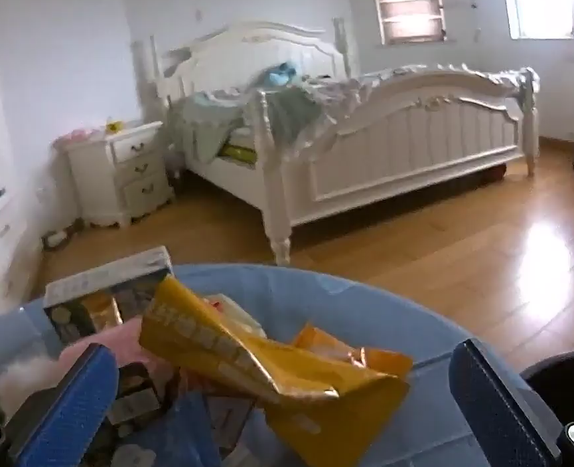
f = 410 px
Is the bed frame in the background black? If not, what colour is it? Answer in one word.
White

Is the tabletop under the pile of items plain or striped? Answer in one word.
Plain

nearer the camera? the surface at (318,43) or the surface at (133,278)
Going with the surface at (133,278).

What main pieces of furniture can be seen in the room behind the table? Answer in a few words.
A bed and a nightstand

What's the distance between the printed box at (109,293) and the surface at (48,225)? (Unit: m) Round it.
Looks like 2.5 m.

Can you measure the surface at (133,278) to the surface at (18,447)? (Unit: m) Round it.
I get 0.3 m.

